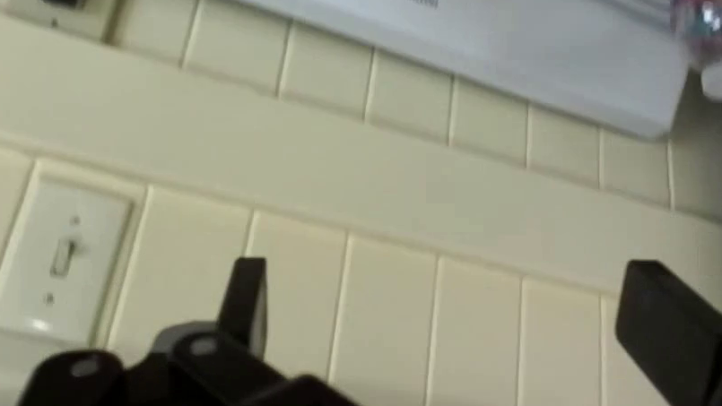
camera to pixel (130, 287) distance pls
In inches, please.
approximately 17.4 in

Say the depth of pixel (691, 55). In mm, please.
approximately 434 mm

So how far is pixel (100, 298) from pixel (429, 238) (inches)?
approximately 9.7 in

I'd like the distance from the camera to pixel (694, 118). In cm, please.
approximately 67.1 cm

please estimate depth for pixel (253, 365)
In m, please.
approximately 0.109 m

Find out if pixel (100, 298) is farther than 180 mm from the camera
yes

